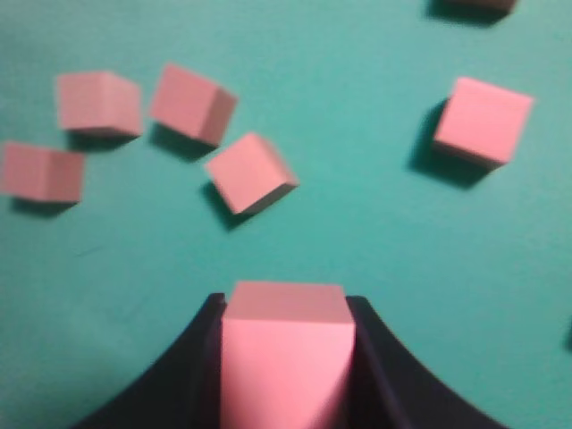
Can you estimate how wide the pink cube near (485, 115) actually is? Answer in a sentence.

The breadth of the pink cube near (485, 115) is about 3.1 centimetres.

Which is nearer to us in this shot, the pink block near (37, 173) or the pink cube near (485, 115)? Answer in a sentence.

Of the pink block near (37, 173) and the pink cube near (485, 115), the lower depth value goes to the pink cube.

